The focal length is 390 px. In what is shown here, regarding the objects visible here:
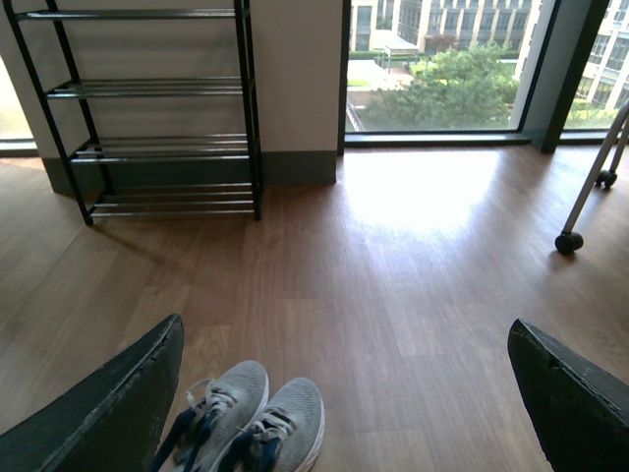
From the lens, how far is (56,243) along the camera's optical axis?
1008mm

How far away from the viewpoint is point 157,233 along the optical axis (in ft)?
3.471

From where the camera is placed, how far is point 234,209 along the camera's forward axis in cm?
117.4

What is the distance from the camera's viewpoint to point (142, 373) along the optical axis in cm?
7.7

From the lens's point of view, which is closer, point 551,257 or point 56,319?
point 56,319

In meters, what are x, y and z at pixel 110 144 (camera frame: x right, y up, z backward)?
(-0.641, 0.304, -1.222)

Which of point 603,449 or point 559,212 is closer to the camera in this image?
point 603,449

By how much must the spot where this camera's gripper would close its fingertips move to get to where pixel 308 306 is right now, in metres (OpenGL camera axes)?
(-0.022, -0.116, -0.728)

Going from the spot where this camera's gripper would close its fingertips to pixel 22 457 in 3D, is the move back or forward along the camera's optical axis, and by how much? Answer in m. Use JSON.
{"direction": "back", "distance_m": 0.045}

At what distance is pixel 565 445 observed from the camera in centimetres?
7.8

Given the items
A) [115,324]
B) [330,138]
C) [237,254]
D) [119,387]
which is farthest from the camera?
[330,138]

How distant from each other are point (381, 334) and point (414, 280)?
192 mm

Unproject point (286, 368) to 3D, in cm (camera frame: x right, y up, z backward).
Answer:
(-5.0, -22.7, -69.6)

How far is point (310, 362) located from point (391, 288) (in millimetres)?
273

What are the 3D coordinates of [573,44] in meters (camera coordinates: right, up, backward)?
(0.950, 0.720, -1.423)

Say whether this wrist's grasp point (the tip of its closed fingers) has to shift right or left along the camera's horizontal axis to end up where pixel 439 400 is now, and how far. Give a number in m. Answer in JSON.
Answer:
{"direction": "right", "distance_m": 0.200}

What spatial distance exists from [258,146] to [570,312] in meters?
0.940

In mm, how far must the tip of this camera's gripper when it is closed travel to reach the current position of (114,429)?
55

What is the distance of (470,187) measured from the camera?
1331 mm

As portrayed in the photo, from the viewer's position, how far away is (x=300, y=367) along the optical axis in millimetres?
698

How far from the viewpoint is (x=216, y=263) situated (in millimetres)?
950

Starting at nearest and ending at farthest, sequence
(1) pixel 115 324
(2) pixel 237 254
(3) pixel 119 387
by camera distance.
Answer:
(3) pixel 119 387
(1) pixel 115 324
(2) pixel 237 254

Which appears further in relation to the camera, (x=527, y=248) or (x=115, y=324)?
(x=527, y=248)

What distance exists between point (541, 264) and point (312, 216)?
0.612m

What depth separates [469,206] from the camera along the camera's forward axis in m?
1.214

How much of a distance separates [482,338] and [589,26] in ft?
4.315

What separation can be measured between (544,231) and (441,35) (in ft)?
3.017
